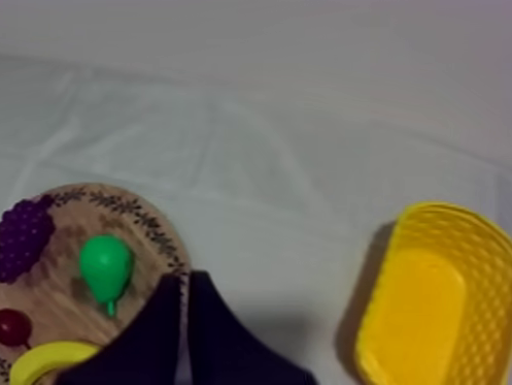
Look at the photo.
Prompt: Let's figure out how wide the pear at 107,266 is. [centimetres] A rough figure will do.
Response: ~6 centimetres

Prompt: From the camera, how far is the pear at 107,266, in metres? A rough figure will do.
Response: ~0.43 metres

